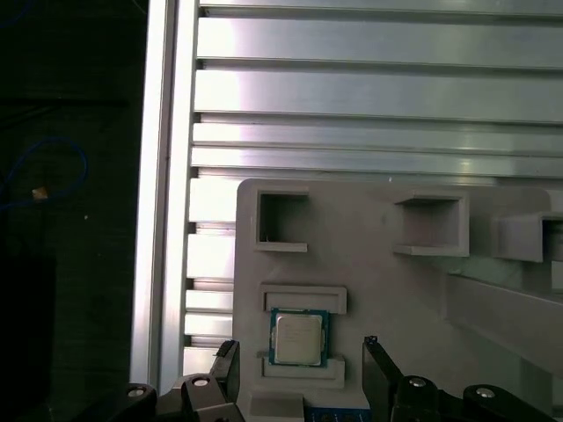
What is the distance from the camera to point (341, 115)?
0.250m

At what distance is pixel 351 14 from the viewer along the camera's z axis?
0.838ft

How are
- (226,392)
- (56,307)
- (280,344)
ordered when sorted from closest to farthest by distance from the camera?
(226,392), (280,344), (56,307)

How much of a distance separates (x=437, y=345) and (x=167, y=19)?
302 mm

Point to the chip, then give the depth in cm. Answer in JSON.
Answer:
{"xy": [299, 338], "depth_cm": 22.3}

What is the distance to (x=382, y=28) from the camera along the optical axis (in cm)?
25.2

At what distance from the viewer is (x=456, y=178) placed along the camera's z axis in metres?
0.248

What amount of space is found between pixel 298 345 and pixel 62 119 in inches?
48.52

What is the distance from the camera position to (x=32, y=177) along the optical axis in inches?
44.16

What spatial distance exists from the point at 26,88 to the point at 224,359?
1.381 metres

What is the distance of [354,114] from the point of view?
0.821 ft

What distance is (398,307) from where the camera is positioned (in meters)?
0.237

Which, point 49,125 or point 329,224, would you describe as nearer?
point 329,224

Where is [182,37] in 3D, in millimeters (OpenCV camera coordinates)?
(-73, -131, 254)

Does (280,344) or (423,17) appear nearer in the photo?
(280,344)

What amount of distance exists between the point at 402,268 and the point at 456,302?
3.9cm

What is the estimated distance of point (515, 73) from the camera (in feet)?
0.821

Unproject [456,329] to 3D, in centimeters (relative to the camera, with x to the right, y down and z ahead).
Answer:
(12.0, 7.8, 23.6)
